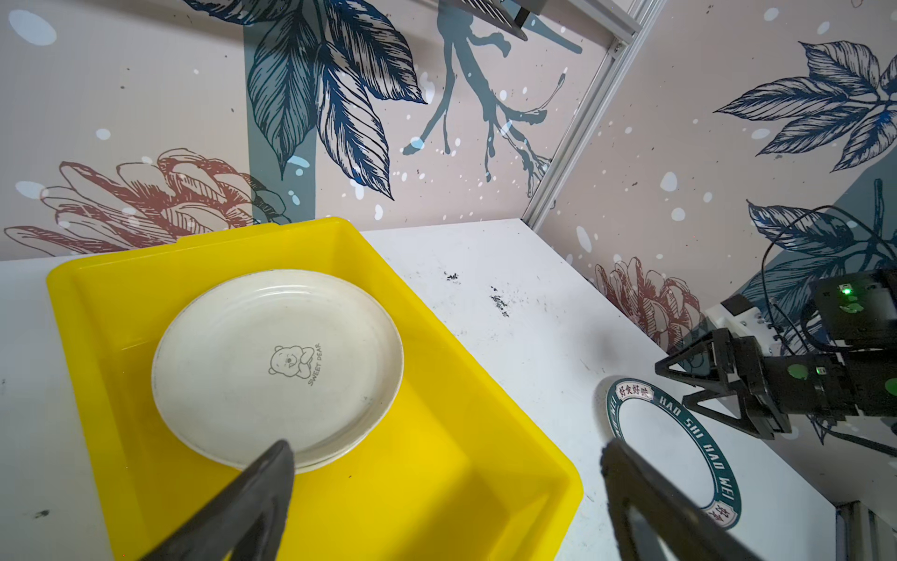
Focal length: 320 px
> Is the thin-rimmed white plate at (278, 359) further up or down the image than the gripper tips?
In the image, the thin-rimmed white plate at (278, 359) appears further up.
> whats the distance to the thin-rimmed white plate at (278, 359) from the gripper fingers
approx 10 inches
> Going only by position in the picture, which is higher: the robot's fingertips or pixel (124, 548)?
In the picture, the robot's fingertips appear higher than pixel (124, 548).
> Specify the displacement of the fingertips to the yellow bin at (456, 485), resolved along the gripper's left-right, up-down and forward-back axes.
0 inches right, 9 inches down and 5 inches forward from the fingertips.
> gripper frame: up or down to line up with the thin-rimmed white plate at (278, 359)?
For pointing at the thin-rimmed white plate at (278, 359), the required vertical shift in gripper coordinates is down.
